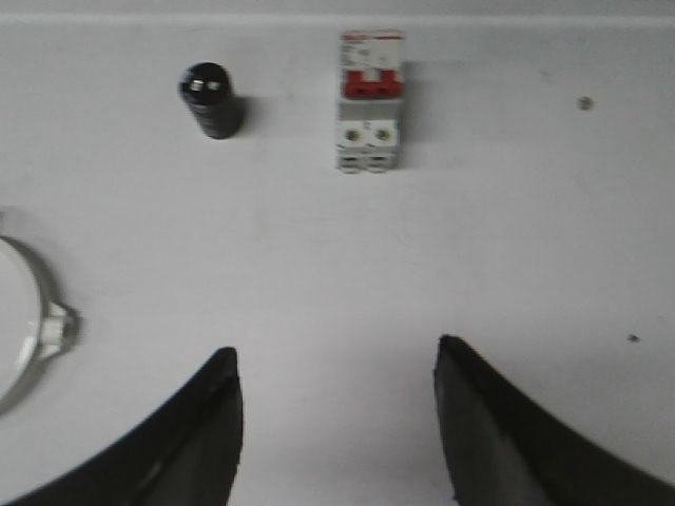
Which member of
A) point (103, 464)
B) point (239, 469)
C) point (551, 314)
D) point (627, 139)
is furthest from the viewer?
point (627, 139)

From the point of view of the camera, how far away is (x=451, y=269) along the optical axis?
329 millimetres

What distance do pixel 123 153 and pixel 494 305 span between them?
10.21 inches

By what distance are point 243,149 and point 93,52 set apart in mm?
128

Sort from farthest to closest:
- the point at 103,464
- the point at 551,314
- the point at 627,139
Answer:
the point at 627,139 > the point at 551,314 > the point at 103,464

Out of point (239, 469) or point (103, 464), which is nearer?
point (103, 464)

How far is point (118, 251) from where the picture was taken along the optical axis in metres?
0.33

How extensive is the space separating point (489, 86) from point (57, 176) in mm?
295

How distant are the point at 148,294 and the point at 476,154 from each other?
23.1cm

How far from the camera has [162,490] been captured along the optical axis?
6.6 centimetres

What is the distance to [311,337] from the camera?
31.9cm

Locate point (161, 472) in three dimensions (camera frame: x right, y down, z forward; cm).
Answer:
(-2.3, 3.0, 6.8)

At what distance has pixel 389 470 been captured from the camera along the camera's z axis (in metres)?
0.30

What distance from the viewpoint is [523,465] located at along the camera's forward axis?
68 millimetres

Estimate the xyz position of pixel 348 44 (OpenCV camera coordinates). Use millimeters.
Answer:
(8, -108, 288)

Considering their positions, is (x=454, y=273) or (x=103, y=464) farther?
(x=454, y=273)

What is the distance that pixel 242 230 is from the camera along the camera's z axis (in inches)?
13.19

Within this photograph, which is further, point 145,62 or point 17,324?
point 145,62

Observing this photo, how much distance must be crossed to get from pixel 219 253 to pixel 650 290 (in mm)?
270

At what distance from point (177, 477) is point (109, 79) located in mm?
347

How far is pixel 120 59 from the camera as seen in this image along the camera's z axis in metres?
0.36

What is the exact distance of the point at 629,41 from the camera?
0.37 meters

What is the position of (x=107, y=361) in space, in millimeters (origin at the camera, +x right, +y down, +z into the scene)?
(-137, 73, 316)
